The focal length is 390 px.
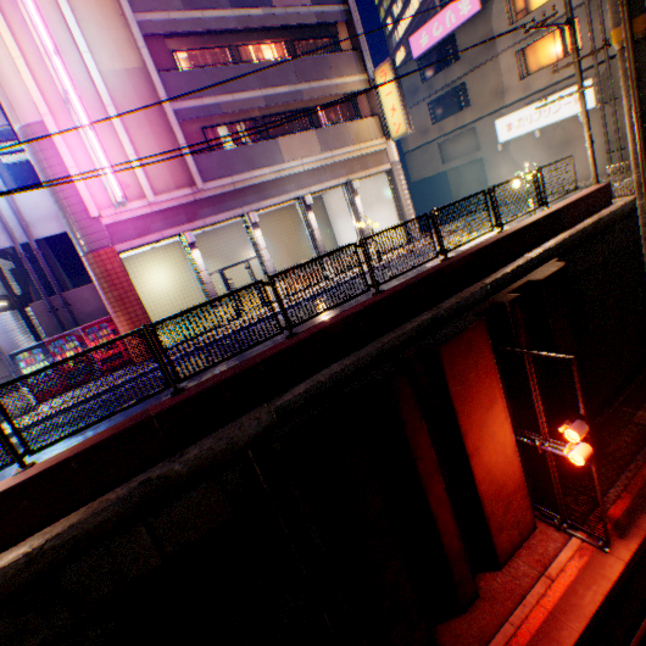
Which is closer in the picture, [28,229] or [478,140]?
[28,229]

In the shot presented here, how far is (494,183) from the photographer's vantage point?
27096mm

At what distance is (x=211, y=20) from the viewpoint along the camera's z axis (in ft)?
52.6

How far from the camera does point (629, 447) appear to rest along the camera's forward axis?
10972mm

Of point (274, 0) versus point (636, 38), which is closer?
point (636, 38)

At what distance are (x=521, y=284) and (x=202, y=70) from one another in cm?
1500

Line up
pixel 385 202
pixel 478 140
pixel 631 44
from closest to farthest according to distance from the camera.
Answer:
1. pixel 631 44
2. pixel 385 202
3. pixel 478 140

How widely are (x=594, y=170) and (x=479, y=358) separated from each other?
32.2ft

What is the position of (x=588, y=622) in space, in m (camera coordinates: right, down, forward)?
(5.36, 6.03, 7.60)

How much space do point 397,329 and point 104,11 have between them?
52.7ft

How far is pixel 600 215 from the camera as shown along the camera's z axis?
11863 mm

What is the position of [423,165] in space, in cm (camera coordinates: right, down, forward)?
(845, -1318, 3179)

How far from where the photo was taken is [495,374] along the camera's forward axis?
8.67 m

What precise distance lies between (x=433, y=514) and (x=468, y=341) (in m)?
3.67

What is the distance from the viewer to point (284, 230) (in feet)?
86.2

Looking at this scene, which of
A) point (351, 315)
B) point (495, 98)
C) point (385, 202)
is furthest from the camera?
point (495, 98)

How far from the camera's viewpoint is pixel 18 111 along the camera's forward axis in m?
13.8

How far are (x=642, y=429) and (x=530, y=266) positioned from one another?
21.5 feet

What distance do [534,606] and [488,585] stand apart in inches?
41.2

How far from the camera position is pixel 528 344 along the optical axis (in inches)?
361

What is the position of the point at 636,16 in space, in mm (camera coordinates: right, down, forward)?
(8049, -7862, 9355)

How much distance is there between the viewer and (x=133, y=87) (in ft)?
49.6
